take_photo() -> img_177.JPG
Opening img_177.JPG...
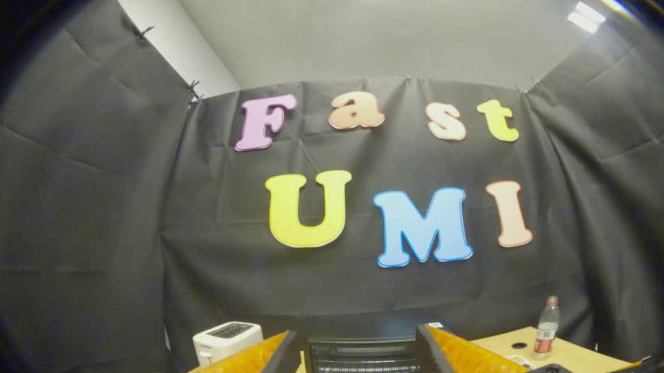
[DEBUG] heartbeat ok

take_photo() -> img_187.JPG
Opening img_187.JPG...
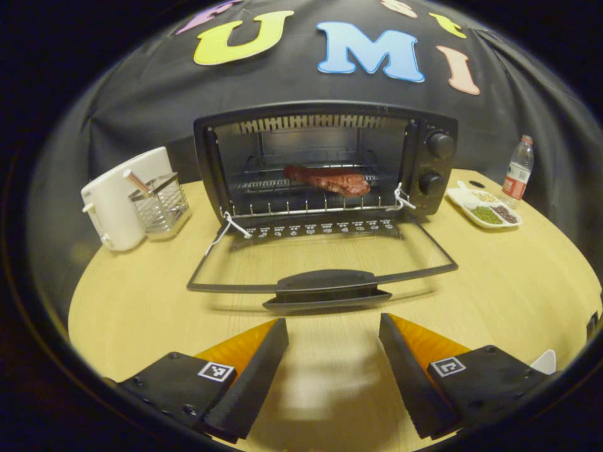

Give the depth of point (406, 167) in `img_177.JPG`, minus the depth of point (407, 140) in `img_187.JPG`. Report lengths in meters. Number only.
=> 0.800
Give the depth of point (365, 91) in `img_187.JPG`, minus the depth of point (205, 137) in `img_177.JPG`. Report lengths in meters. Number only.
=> -0.766
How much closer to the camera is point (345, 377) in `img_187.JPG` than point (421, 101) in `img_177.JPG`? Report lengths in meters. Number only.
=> 1.070
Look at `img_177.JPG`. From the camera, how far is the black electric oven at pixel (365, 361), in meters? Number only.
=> 0.575
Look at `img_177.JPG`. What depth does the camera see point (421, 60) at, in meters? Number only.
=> 2.097
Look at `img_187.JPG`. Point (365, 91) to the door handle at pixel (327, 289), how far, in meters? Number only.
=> 0.620
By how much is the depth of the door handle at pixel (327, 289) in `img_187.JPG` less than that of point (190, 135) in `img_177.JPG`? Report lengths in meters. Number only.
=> 1.020
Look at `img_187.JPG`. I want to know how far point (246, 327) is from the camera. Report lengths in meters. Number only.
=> 0.178
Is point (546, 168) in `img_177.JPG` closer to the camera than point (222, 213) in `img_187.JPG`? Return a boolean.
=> False
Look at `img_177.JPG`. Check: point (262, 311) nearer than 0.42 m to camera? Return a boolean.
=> False
